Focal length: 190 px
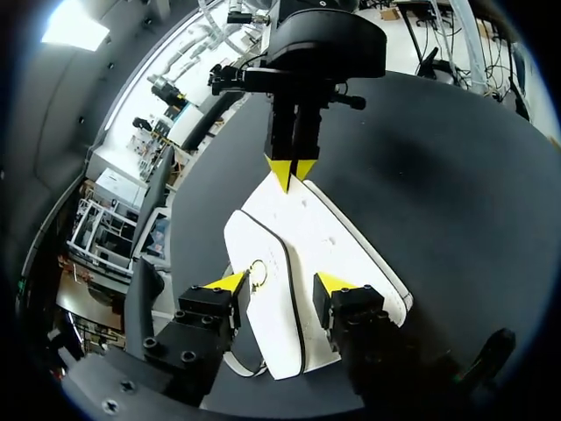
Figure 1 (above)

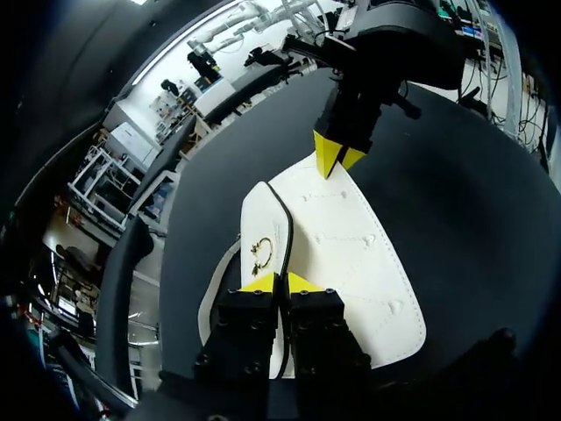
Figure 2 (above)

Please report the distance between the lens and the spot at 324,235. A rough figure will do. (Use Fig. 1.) 15 cm.
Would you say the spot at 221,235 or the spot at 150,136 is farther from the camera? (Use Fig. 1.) Probably the spot at 150,136.
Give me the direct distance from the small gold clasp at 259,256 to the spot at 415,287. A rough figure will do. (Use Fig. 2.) Approximately 15 cm.
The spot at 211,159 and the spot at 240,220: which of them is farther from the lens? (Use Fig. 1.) I think the spot at 211,159.
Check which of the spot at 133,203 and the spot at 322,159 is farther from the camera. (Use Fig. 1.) the spot at 133,203
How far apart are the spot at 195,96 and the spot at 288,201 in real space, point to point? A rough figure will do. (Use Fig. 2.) Roughly 529 cm in a straight line.
